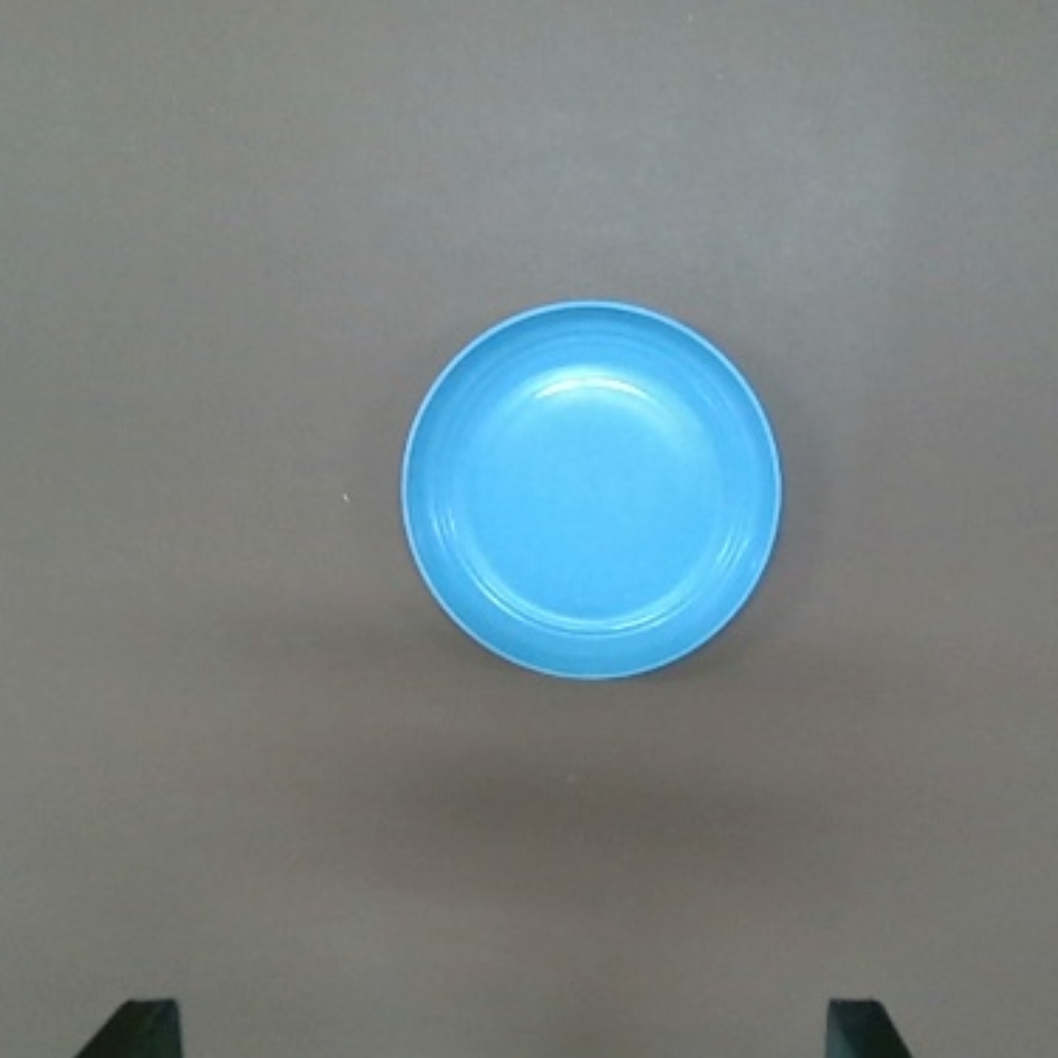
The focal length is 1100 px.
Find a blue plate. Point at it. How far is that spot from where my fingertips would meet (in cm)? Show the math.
Where the fingertips would meet: pixel (507, 1023), depth: about 16.4 cm
Blue plate: pixel (593, 489), depth: about 58.6 cm
Forward = object depth - fingertip depth = 58.6 - 16.4 = 42.2 cm
Right of the fingertips: about 2.0 cm
Down from the fingertips: about -12.7 cm
Total distance = sqrt(forward^2 + right^2 + down^2) = sqrt(42.2^2 + 2.0^2 + (-12.7)^2) = 44.1 cm
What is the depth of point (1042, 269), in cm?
56.1
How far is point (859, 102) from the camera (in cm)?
54.8
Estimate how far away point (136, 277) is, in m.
0.582
